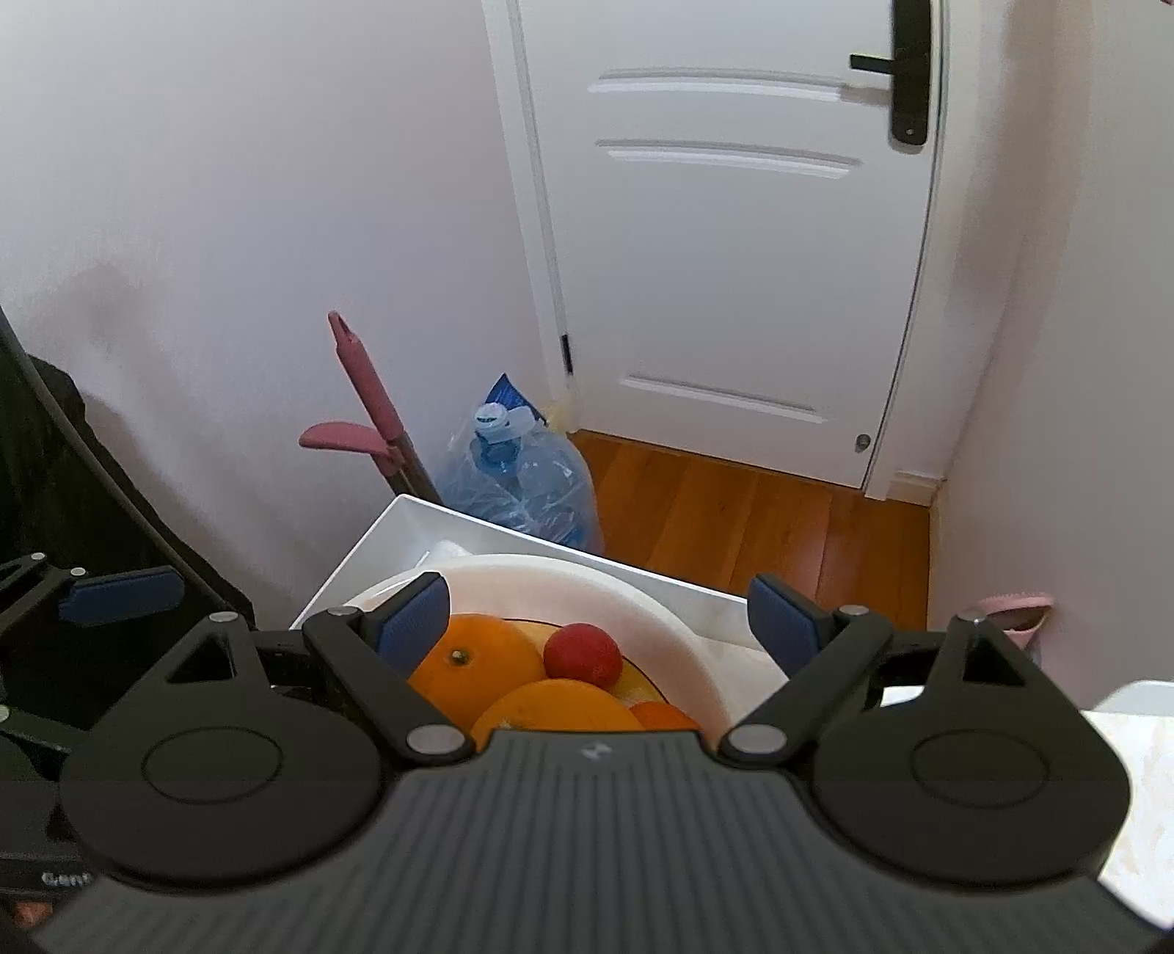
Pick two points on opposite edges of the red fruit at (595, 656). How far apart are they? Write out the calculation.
Physical span ~ 3.3 cm
Endpoints: (544, 646), (624, 662)
Span in the image = sqrt((624 - 544)**2 + (662 - 646)**2) = 82 px
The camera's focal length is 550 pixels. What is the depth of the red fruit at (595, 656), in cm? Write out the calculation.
Distance = focal length * physical span / span in the image = 550 * 3.3 / 82 = 22.1 cm
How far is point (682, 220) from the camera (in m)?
0.99
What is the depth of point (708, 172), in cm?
90.3
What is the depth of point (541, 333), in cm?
132.3
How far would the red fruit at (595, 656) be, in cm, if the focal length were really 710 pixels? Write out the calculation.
Distance = focal length * physical span / span in the image = 710 * 3.3 / 82 = 28.6 cm
